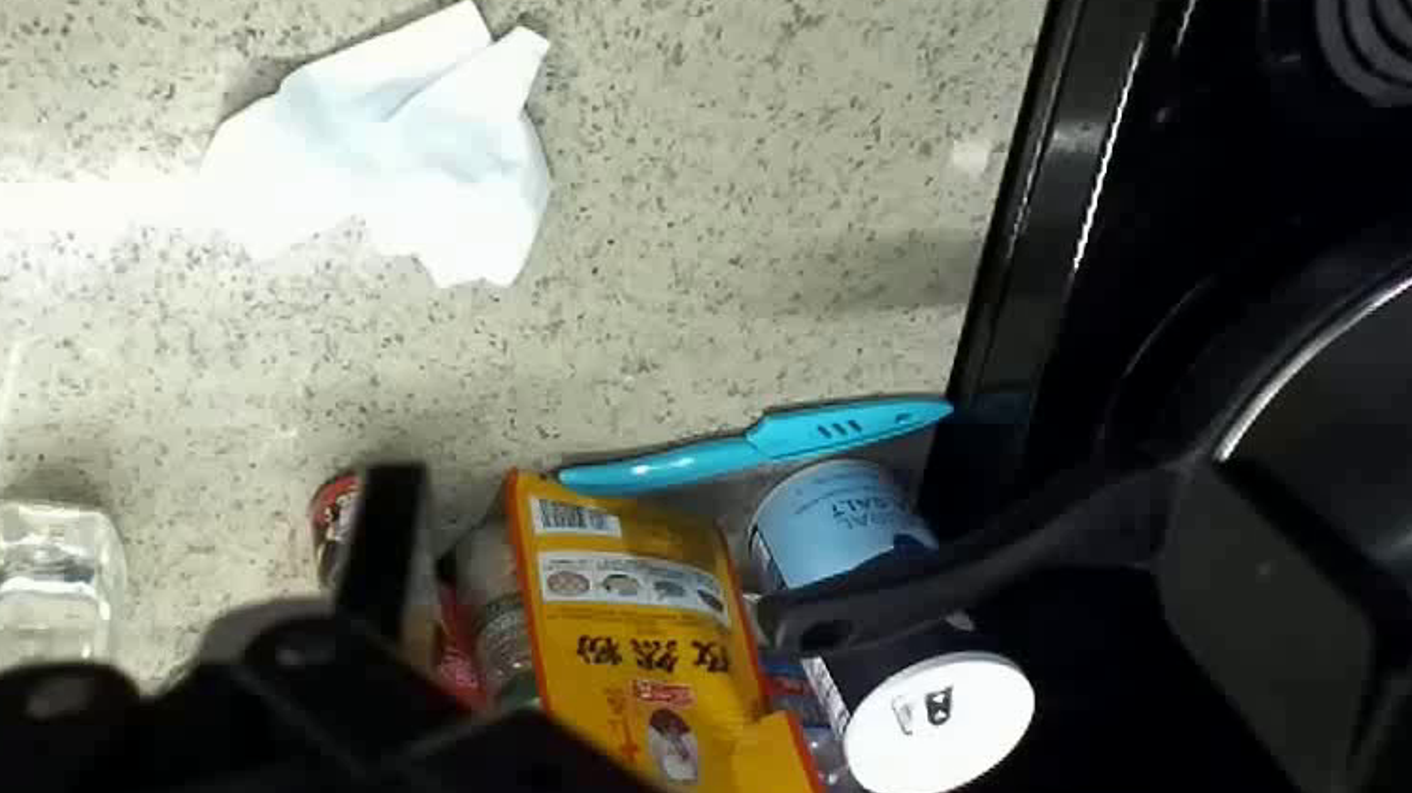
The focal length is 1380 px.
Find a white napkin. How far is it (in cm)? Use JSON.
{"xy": [391, 140], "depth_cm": 52.9}
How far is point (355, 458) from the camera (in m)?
0.614
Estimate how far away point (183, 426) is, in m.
0.584
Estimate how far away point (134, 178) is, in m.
0.516
